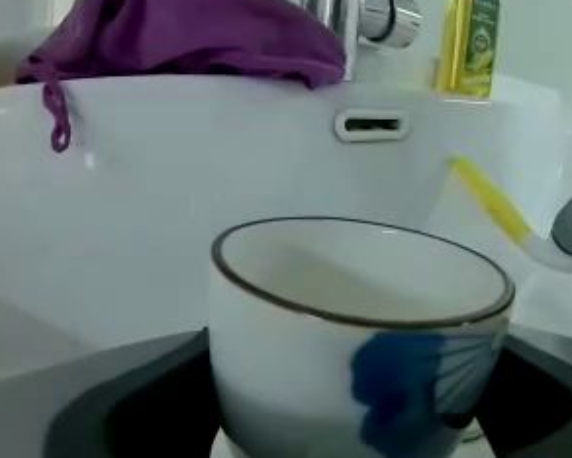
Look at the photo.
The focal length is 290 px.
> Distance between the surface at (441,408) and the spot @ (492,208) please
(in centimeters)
14 cm
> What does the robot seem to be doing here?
It seems to be holding a cup over a sink, perhaps to wash or rinse it.
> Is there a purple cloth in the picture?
Yes, a purple cloth is draped on the rim of the sink.
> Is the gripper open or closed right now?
It looks closed around the cup, with a dark finger on each side.
